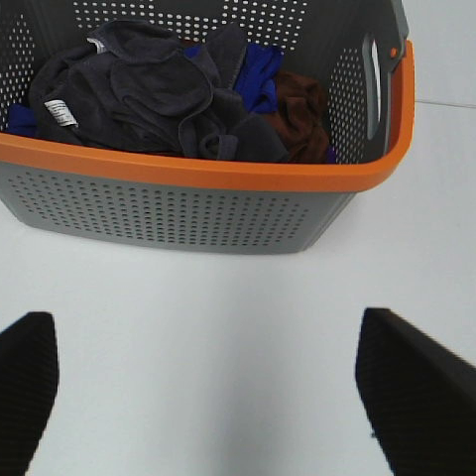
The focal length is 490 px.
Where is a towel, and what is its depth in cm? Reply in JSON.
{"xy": [138, 95], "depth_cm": 47.5}
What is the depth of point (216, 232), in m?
0.452
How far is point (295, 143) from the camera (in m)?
0.491
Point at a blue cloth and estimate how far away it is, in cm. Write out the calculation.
Position in the image: (259, 70)
Edge pixels: (238, 76), (275, 80)
Size in pixels = √((275 − 238)² + (80 − 76)²) = 37 px
Actual size ≈ 4.2 cm
Distance = focal length × actual size / size in pixels = 490 × 4.2 / 37 = 55.6 cm
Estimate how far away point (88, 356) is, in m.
0.464
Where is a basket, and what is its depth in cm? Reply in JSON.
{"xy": [169, 171], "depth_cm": 33.9}
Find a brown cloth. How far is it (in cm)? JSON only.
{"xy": [302, 109], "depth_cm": 50.8}
